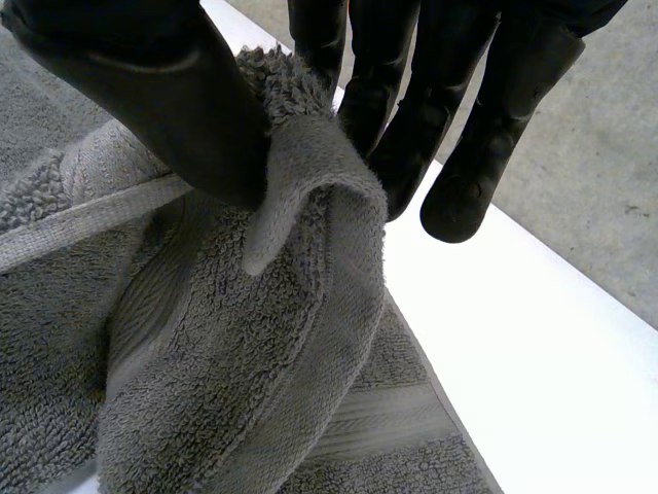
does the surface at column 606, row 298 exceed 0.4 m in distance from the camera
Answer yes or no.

Yes

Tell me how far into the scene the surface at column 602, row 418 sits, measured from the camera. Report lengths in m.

Around 0.385 m.

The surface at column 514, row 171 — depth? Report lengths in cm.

59.5 cm, roughly.

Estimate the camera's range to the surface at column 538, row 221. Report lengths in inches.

It's 23.4 in away.

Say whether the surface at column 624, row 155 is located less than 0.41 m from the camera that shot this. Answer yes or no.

No

